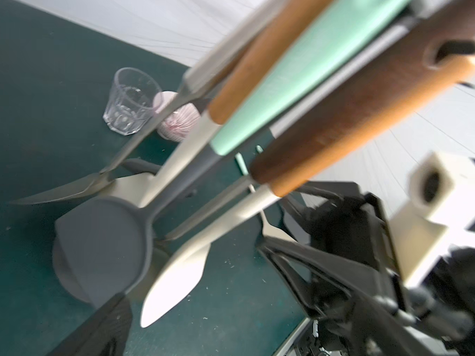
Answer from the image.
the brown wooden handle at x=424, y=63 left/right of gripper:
right
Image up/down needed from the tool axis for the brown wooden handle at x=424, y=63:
up
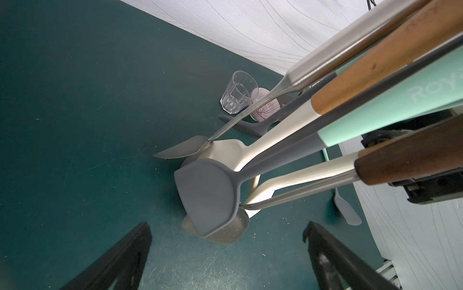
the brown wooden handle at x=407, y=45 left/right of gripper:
right
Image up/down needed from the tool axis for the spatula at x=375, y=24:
up
